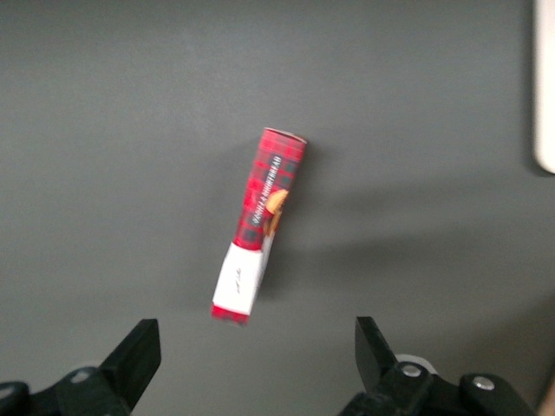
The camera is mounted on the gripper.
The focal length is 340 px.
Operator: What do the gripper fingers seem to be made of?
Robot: Black plastic or metal
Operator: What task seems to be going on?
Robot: A gripper seems to be getting ready to pick up the red and white package.
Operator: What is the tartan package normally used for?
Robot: It is normally used to hold a snack, probably cookies or biscuits.
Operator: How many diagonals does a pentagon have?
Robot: A pentagon has five diagonals.
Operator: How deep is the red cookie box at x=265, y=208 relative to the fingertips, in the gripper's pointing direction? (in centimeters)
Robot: roughly 17.2cm
